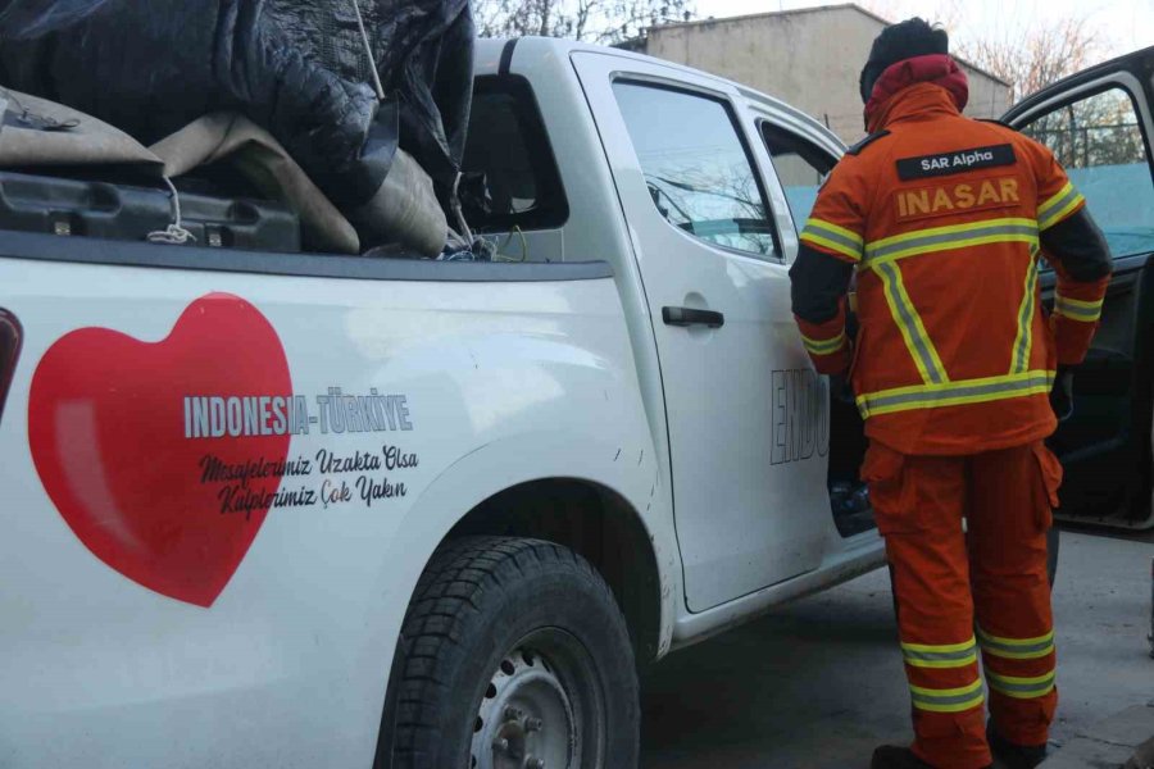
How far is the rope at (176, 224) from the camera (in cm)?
196.4
